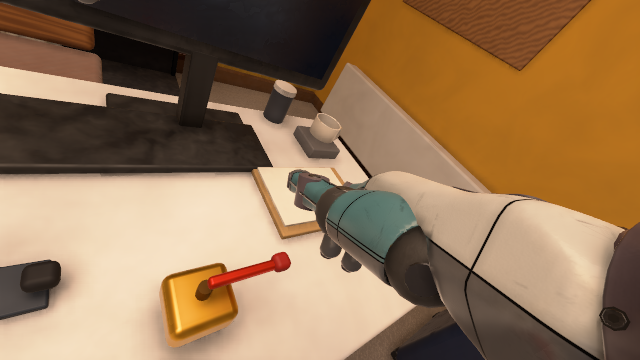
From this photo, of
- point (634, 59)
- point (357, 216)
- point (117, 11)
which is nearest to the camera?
point (357, 216)

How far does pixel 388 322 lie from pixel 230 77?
7.963 ft

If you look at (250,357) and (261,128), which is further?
(261,128)

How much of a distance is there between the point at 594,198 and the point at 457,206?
1.87 m

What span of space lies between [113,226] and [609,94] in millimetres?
2066

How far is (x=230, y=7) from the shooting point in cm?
43.6

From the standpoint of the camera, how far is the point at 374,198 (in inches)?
4.49

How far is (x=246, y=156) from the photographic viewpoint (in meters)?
0.60

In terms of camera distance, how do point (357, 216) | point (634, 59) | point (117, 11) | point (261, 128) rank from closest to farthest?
point (357, 216), point (117, 11), point (261, 128), point (634, 59)

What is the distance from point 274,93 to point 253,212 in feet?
1.36

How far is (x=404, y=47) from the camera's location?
210.2 centimetres

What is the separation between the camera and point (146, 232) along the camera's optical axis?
39.1 centimetres

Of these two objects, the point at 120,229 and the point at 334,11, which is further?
the point at 334,11

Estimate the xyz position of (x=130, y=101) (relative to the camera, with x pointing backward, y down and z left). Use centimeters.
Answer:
(-55.2, -17.6, 42.4)

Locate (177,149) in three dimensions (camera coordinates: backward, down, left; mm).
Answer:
(-514, -63, 297)

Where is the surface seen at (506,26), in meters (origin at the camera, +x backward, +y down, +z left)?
(-1.558, -0.968, -1.176)

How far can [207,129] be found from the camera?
23.78 inches

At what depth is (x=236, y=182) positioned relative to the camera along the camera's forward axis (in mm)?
556

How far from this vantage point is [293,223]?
1.712 feet

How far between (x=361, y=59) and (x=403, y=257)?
2686 millimetres

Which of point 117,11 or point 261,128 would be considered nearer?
point 117,11

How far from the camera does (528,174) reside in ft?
4.96

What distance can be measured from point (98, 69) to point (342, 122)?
1.83 metres
